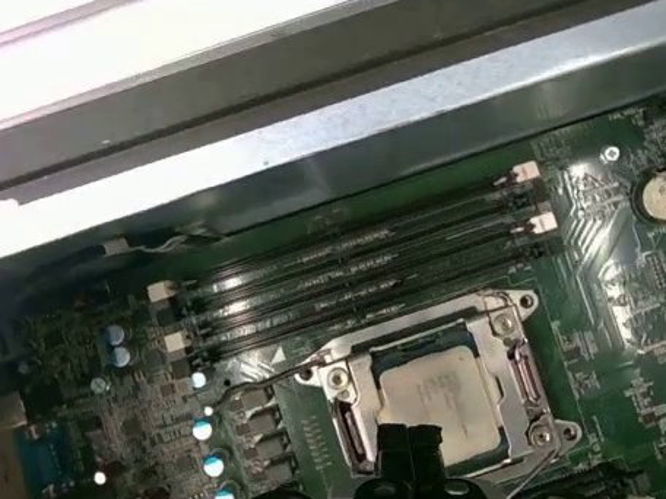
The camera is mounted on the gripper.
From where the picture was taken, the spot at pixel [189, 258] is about 241 mm away.
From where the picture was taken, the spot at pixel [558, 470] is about 230 mm away.
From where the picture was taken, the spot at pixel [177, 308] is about 228 mm away.
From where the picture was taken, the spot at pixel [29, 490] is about 233 mm away.
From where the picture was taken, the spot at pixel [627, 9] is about 85 mm away.
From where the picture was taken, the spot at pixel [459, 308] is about 231 mm away.
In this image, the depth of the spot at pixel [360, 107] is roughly 88 mm.
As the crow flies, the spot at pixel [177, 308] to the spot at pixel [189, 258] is 23 mm.
